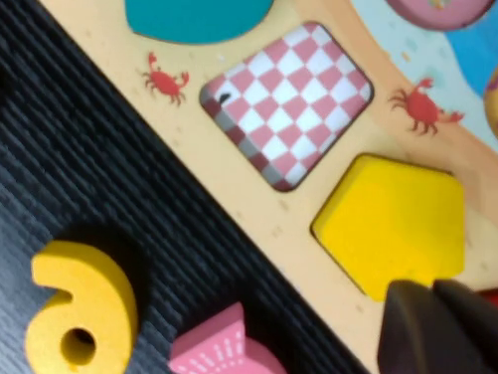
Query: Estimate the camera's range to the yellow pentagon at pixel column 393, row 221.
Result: It's about 14.4 centimeters away.
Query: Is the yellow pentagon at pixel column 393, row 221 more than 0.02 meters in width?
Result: Yes
